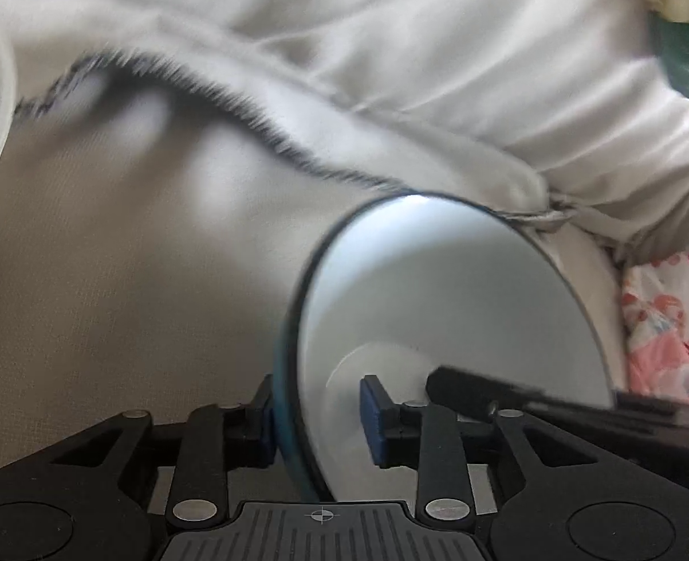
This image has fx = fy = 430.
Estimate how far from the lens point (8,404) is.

about 11.1 cm

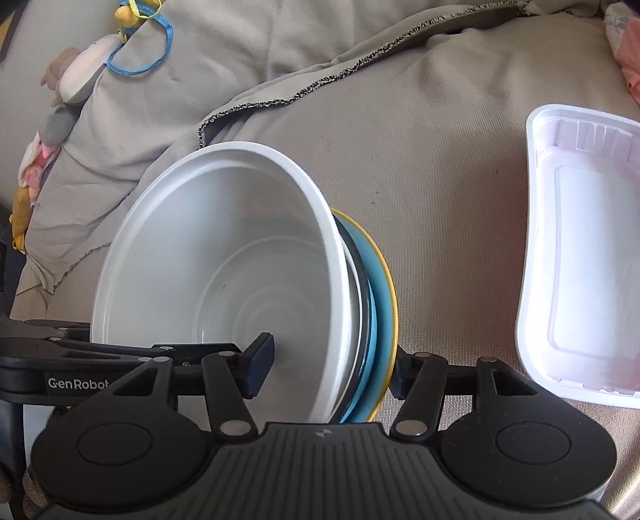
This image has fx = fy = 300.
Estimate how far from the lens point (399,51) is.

about 29.9 cm

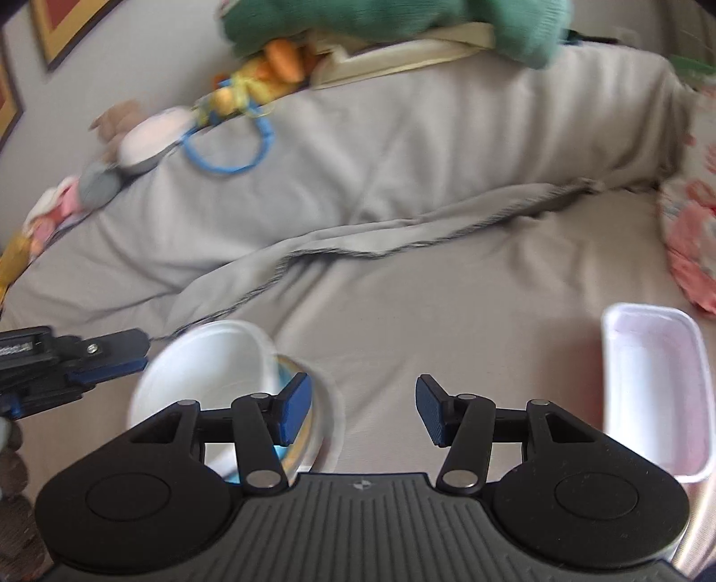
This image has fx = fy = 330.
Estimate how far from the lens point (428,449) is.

about 26.7 cm

